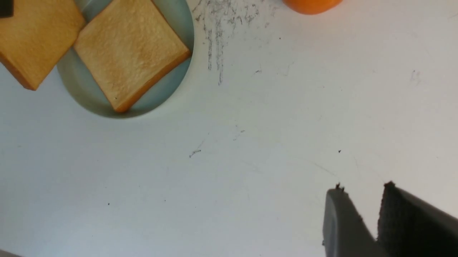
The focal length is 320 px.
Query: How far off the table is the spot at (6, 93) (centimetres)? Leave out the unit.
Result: 0.0
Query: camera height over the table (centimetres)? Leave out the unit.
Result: 36.7
